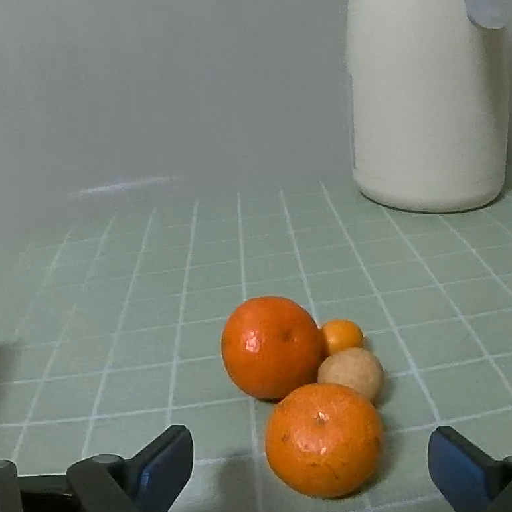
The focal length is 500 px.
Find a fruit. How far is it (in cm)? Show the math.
Position in the image: (324, 433)
Opposite edges: (265, 440), (380, 440)
Span in pixels = 380 - 265 = 115 px
Physical span ≈ 3.9 cm
Depth = focal length · physical span / span in pixels = 500 · 3.9 / 115 = 17.0 cm
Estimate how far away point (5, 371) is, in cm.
25.2
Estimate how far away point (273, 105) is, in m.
0.444
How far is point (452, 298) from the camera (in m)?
0.279
